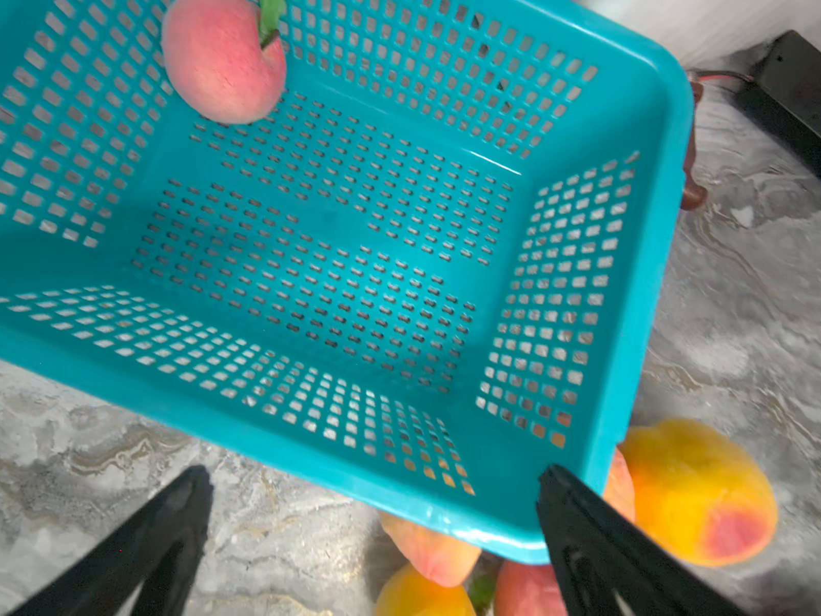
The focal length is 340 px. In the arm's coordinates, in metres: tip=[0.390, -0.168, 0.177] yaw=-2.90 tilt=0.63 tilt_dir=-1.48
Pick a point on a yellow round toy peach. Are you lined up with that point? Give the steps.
Yellow round toy peach: at (704, 499)
Going straight down, the gripper lands at: (357, 415)
Gap right in the image: about 0.206 m
Gap up in the image: about -0.048 m
Image right, in the arm's axes = (cos(yaw), sin(yaw)) = (cos(-2.90), sin(-2.90)) = (-0.971, -0.239)
Image up, in the arm's axes = (-sin(yaw), cos(yaw)) = (0.239, -0.971)
Move = gap right * image right + gap up * image up = 0.206 * (-0.971, -0.239) + (-0.048) * (0.239, -0.971) = (-0.211, -0.003) m
Goal = tip + move = (0.390, -0.168) + (-0.211, -0.003) = (0.179, -0.171) m
Length of the move = sqrt((-0.211)^2 + (-0.003)^2) = 0.211 m
Lined up (within 0.02 m)? 0.211 >= 0.02, so no
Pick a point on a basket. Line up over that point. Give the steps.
Basket: at (359, 285)
Going straight down, the gripper lands at: (357, 415)
Gap right in the image: about 0.004 m
Gap up in the image: about 0.080 m
Image right, in the arm's axes = (cos(yaw), sin(yaw)) = (cos(-2.90), sin(-2.90)) = (-0.971, -0.239)
Image up, in the arm's axes = (-sin(yaw), cos(yaw)) = (0.239, -0.971)
Move = gap right * image right + gap up * image up = 0.004 * (-0.971, -0.239) + 0.080 * (0.239, -0.971) = (0.015, -0.079) m
Goal = tip + move = (0.390, -0.168) + (0.015, -0.079) = (0.405, -0.247) m
Length of the move = sqrt(0.015^2 + (-0.079)^2) = 0.080 m
Lined up before moving (within 0.02 m)? 0.080 >= 0.02, so no
